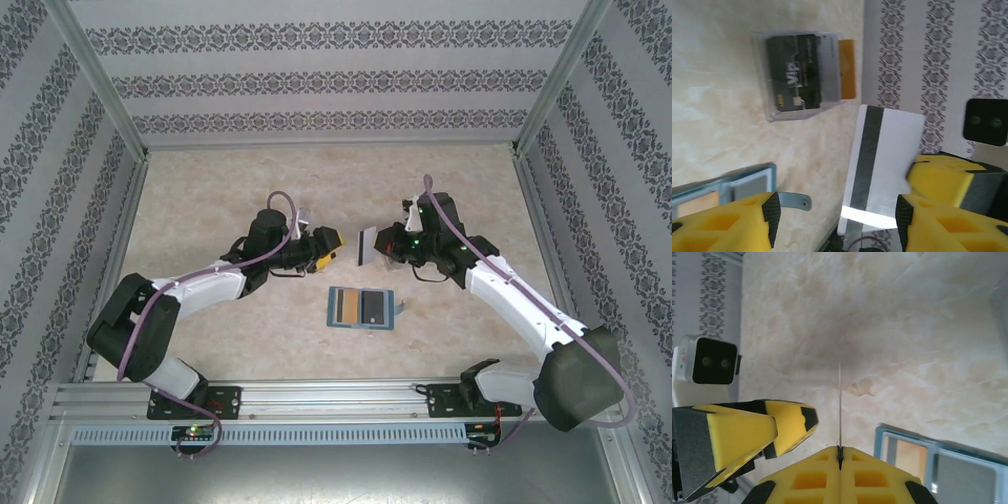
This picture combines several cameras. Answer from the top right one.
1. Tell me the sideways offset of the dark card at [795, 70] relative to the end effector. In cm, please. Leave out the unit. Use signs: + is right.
-5.1
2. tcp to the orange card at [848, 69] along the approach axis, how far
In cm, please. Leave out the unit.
23.9
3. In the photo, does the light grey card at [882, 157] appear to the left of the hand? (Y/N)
N
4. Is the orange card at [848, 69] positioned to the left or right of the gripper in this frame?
right
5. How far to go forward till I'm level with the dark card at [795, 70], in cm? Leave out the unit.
18.4
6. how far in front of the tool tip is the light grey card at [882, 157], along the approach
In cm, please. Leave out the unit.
4.7
